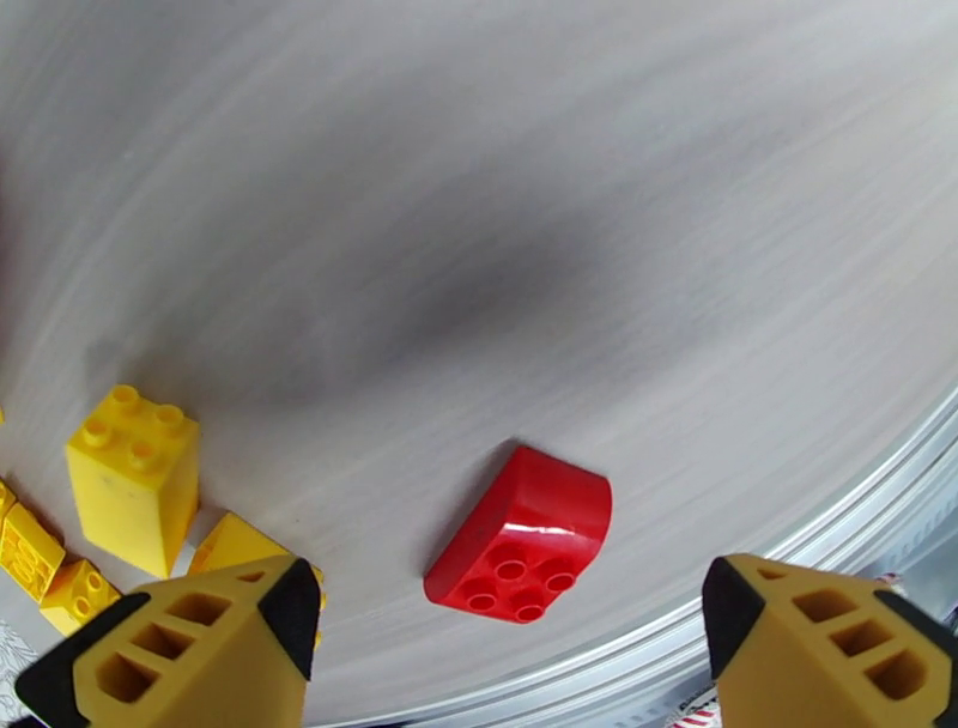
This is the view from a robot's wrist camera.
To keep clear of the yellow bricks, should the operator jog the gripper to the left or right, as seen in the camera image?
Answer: Right
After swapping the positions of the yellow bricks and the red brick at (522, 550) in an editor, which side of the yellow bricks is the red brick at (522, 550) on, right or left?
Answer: Left
